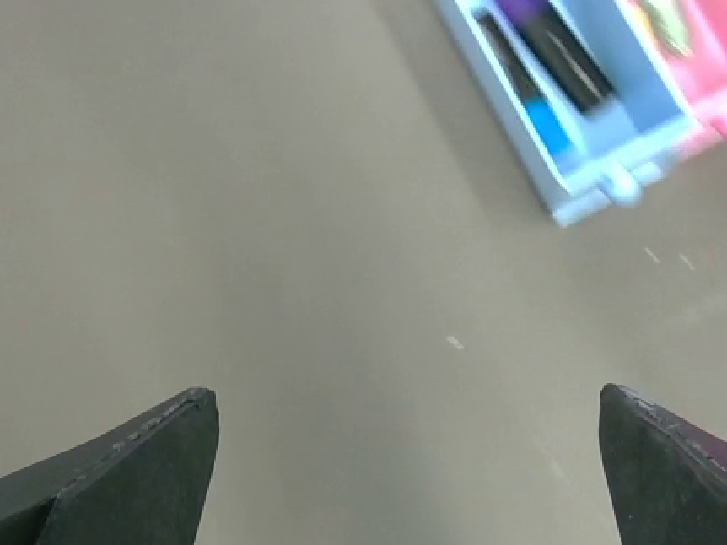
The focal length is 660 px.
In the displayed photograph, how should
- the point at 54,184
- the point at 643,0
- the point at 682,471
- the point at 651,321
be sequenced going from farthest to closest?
the point at 54,184, the point at 643,0, the point at 651,321, the point at 682,471

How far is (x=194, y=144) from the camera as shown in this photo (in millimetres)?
451

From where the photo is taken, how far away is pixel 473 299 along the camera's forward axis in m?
0.404

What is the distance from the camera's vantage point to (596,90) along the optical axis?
1.315 ft

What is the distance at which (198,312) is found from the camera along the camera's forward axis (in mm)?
429

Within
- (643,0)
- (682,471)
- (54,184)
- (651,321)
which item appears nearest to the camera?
(682,471)

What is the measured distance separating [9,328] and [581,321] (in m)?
0.372

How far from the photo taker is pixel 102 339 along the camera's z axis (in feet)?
1.430

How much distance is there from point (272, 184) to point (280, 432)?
15.9cm

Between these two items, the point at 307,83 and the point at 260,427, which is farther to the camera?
the point at 307,83

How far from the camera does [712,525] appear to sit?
3.42 inches

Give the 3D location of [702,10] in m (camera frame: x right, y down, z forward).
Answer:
(0.212, -0.163, 0.409)

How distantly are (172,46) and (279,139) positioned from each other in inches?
4.07

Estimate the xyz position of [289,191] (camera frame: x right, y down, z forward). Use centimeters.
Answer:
(-4.8, -5.2, 43.5)

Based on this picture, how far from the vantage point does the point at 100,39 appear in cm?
47.7

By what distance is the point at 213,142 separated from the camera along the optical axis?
449 millimetres

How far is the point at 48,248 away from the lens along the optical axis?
0.454 metres

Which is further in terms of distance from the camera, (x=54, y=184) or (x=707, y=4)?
(x=54, y=184)

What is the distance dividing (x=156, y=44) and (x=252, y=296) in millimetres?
190

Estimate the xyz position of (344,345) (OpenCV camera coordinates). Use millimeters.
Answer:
(-11, 46, 411)

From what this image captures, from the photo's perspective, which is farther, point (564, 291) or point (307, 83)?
point (307, 83)

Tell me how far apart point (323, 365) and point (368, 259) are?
7.2 centimetres

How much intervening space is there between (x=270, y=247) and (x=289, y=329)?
0.181 ft
